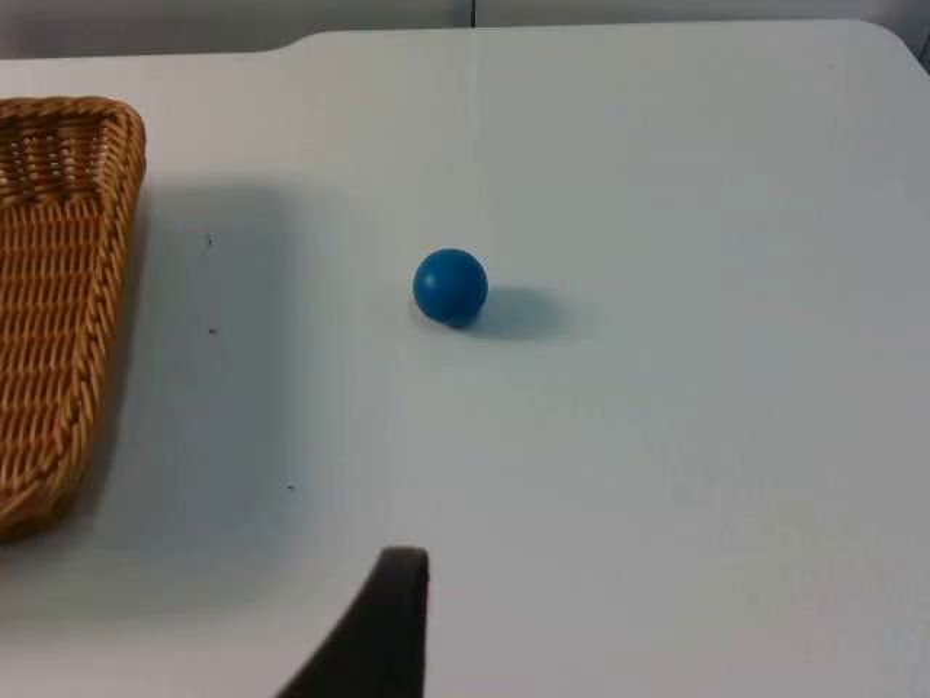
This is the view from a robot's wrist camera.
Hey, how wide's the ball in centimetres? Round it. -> Approximately 4cm.
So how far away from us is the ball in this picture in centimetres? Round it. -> Estimated at 47cm.
